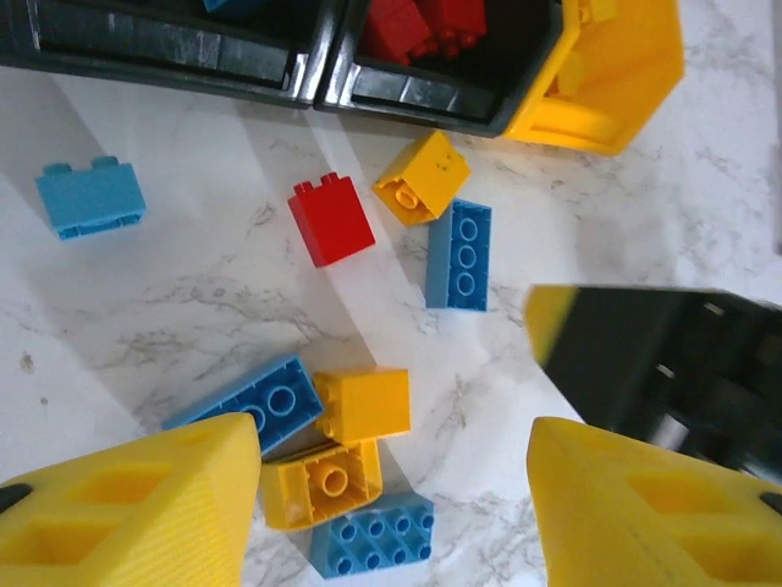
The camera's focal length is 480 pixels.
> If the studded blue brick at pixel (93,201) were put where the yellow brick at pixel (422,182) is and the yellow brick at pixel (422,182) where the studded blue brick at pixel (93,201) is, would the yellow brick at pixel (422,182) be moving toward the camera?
yes
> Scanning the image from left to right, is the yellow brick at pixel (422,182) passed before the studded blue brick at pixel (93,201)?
no
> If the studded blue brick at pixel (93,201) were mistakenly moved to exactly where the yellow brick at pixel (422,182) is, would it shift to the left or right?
right
